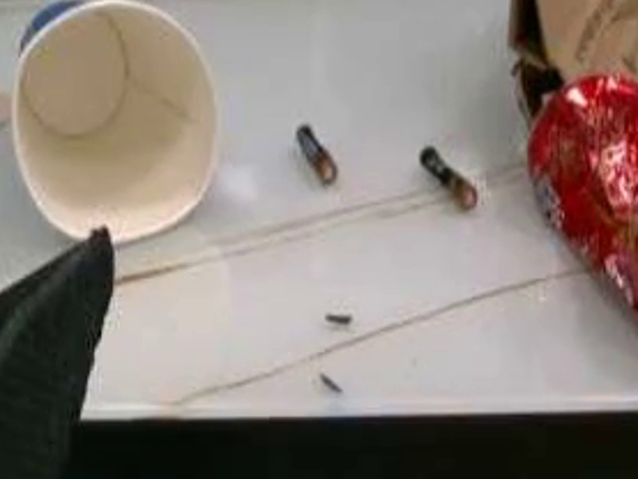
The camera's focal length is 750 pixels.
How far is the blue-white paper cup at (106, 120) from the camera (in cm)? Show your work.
True size ≈ 9.0 cm
Edge pixels: (12, 120), (217, 120)
Size in the image = 217 - 12 = 205 px
Distance from the camera = focal length * true size / size in the image = 750 * 9.0 / 205 = 32.9 cm
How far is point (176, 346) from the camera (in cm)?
28.8
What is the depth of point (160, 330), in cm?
29.6
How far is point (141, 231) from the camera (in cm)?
34.6
